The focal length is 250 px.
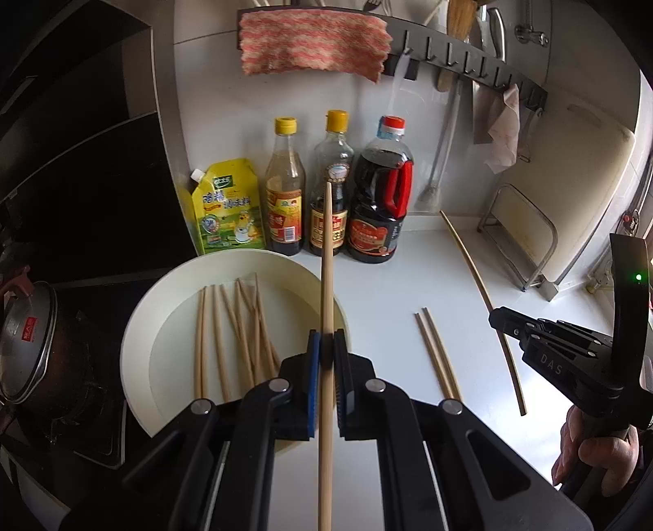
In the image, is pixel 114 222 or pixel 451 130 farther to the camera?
pixel 451 130

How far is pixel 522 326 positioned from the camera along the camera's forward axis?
153 millimetres

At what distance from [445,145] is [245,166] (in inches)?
14.96

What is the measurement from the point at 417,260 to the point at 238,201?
1.188 feet

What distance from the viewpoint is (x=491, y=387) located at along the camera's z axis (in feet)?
0.976

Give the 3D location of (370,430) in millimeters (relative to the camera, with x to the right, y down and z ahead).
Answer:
(14, 47, 64)

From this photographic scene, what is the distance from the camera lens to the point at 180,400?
9.61 inches

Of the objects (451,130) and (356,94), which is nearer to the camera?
(356,94)

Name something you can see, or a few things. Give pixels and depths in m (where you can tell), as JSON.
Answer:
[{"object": "pink cloth", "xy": [310, 45]}, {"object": "wooden chopstick", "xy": [326, 265], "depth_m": 0.149}, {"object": "white bowl", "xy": [138, 322], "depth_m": 0.266}, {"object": "pot", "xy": [36, 343]}, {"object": "yellow pouch", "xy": [226, 204], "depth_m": 0.413}]

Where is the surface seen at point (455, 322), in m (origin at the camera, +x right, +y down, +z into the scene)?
(0.222, 0.083, 0.380)

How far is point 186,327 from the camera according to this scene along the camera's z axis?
31.7 centimetres

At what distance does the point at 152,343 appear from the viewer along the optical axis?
29.0cm

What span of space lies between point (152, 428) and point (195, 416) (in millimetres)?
225

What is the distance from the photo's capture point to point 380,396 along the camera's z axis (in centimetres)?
7.0

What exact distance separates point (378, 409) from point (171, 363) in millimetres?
316

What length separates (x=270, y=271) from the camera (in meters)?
0.368

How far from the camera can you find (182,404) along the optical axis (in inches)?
9.52

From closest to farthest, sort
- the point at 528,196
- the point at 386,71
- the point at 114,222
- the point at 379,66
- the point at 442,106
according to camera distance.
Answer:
1. the point at 379,66
2. the point at 386,71
3. the point at 114,222
4. the point at 442,106
5. the point at 528,196
